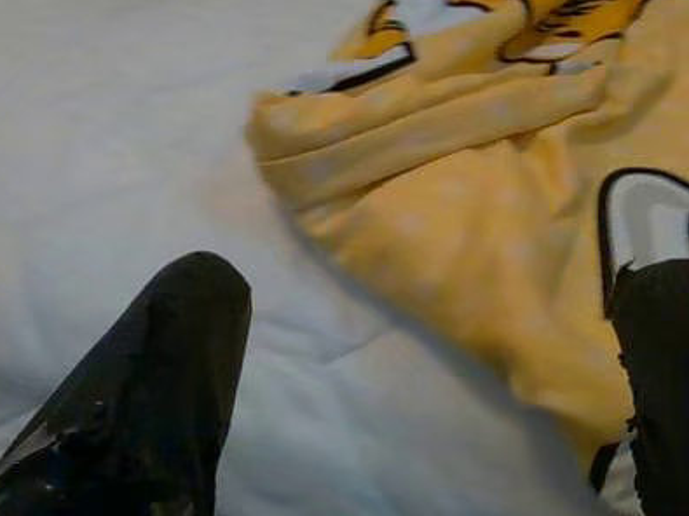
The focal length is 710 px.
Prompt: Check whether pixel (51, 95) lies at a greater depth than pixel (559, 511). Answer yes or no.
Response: yes

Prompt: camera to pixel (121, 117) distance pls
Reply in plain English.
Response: Roughly 43.8 centimetres from the viewpoint.

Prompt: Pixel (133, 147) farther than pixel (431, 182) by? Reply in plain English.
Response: It's 10.4 centimetres farther away.

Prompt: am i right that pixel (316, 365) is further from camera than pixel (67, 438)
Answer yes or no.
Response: yes

